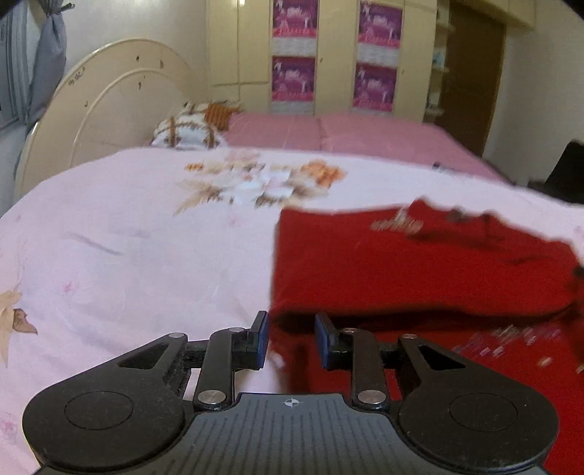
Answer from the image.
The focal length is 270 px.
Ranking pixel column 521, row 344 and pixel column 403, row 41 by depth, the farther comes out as pixel column 403, row 41.
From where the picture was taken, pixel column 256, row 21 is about 5.6 ft away.
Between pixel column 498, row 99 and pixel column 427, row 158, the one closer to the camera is pixel column 427, row 158.
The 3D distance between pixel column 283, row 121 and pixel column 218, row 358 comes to 6.4 ft.
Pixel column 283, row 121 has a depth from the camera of 5.8 ft.
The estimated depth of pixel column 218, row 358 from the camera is 0.3 ft.
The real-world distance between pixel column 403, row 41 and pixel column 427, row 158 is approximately 5.2 ft.
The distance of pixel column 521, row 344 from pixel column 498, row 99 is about 12.1 ft.
